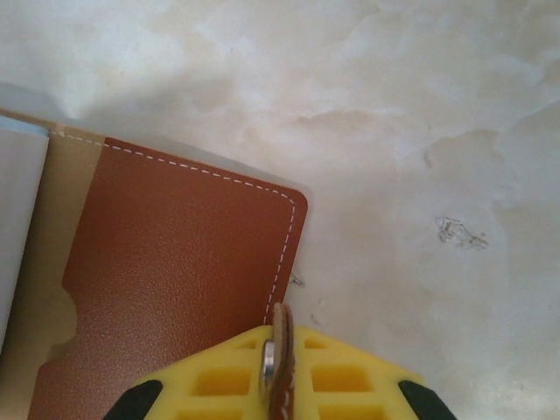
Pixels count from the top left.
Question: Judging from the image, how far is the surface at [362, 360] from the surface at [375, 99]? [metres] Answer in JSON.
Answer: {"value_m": 0.070}

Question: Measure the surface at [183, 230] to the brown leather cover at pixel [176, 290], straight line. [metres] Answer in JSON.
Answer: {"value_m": 0.018}

